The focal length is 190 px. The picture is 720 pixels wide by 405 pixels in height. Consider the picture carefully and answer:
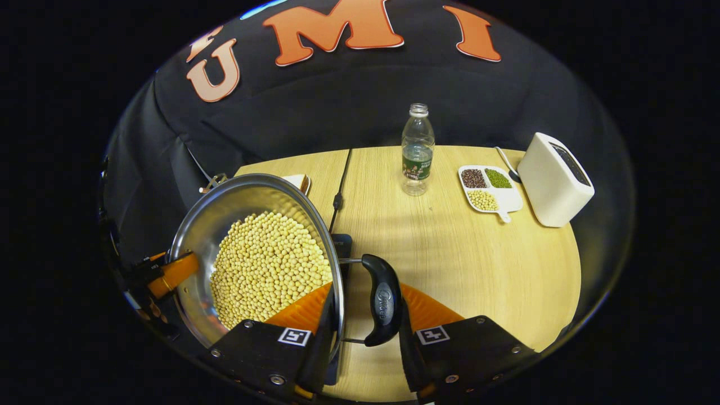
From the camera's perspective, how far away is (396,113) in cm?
43.1

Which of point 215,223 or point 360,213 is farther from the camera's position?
point 360,213

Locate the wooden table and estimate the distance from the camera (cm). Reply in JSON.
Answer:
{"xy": [478, 270], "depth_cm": 25.1}

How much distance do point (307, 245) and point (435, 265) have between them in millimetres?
210

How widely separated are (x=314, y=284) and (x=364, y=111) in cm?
49.9

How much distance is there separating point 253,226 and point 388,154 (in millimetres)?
374

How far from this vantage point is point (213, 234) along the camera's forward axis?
0.200 m

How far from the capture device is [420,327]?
0.241ft

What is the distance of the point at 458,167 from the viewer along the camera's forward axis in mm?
377

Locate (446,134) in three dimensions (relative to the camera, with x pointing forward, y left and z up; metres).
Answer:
(0.471, -0.280, 0.301)

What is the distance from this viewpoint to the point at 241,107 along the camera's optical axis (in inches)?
15.05

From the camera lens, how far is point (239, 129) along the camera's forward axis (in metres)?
0.460

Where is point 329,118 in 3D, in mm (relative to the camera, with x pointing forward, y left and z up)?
(462, 76, 333)

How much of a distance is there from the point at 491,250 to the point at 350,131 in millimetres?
505

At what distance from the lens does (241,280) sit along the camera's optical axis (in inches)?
6.86

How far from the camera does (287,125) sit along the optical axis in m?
0.473

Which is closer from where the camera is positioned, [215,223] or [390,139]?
[215,223]

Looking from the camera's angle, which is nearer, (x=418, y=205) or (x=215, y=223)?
(x=215, y=223)
